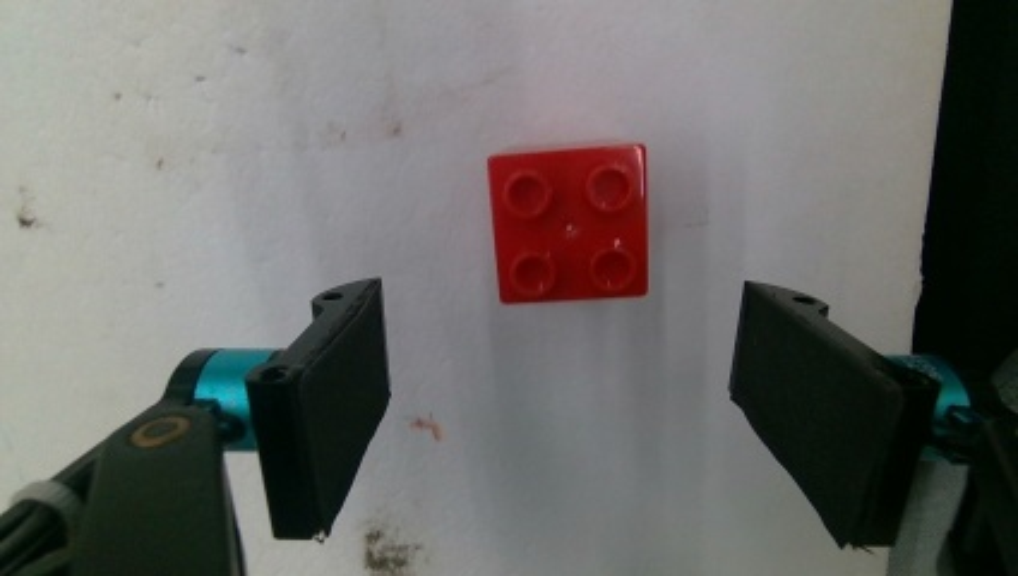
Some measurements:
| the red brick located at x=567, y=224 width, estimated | 3.1 cm |
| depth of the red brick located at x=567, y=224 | 10.9 cm |
